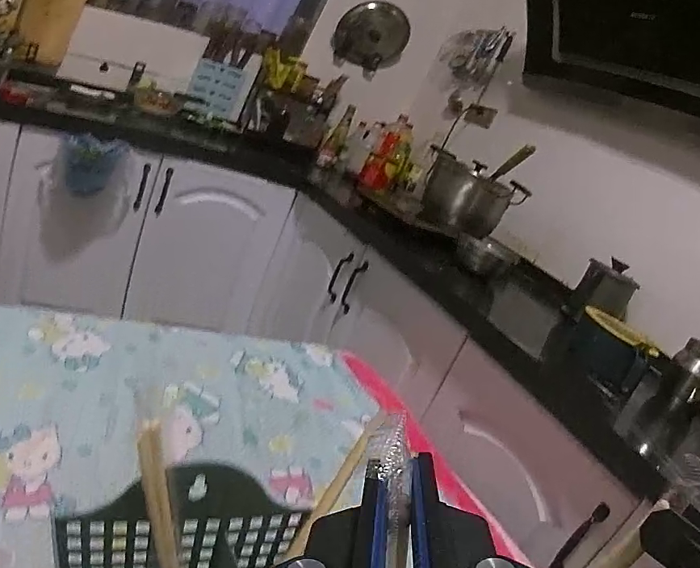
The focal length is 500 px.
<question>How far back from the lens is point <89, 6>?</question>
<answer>1.4 m</answer>
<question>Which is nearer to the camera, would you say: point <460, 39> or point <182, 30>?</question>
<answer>point <182, 30></answer>
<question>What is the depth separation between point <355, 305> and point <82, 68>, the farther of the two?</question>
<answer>0.4 m</answer>
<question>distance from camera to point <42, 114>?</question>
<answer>1.0 m</answer>
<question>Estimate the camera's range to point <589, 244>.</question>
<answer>1.2 m</answer>
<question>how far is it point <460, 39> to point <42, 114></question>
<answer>1.5 m</answer>
